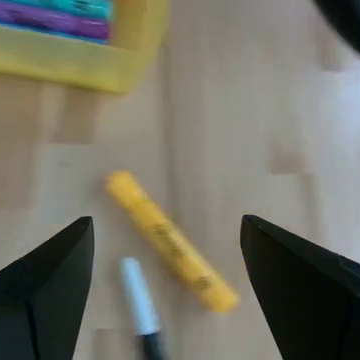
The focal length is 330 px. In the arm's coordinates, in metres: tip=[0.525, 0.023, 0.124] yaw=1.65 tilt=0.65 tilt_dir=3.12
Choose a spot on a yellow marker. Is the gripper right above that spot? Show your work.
Yellow marker: pixel (170, 240)
Going straight down, the gripper lands at: (144, 255)
Offset right in the image ~ 0.016 m
Offset up in the image ~ 0.009 m
Image right, in the arm's axes = (cos(yaw), sin(yaw)) = (cos(1.65), sin(1.65)) = (-0.079, 0.997)
Image up, in the arm's axes = (-sin(yaw), cos(yaw)) = (-0.997, -0.079)
Move = offset right * image right + offset up * image up = 0.016 * (-0.079, 0.997) + 0.009 * (-0.997, -0.079) = (-0.010, 0.015) m
Goal = tip + move = (0.525, 0.023) + (-0.010, 0.015) = (0.515, 0.038) m
Distance to move = sqrt((-0.010)**2 + 0.015**2) = 0.018 m
Lined up (within 0.02 m)? 0.018 < 0.02, so yes
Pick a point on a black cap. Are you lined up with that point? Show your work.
Black cap: pixel (152, 346)
Going straight down, the gripper lands at: (144, 255)
Offset right in the image ~ 0.003 m
Offset up in the image ~ -0.057 m
Image right, in the arm's axes = (cos(yaw), sin(yaw)) = (cos(1.65), sin(1.65)) = (-0.079, 0.997)
Image up, in the arm's axes = (-sin(yaw), cos(yaw)) = (-0.997, -0.079)
Move = offset right * image right + offset up * image up = 0.003 * (-0.079, 0.997) + (-0.057) * (-0.997, -0.079) = (0.057, 0.007) m
Goal = tip + move = (0.525, 0.023) + (0.057, 0.007) = (0.582, 0.030) m
Distance to move = sqrt(0.057**2 + 0.007**2) = 0.057 m
Lined up (within 0.02 m)? 0.057 >= 0.02, so no
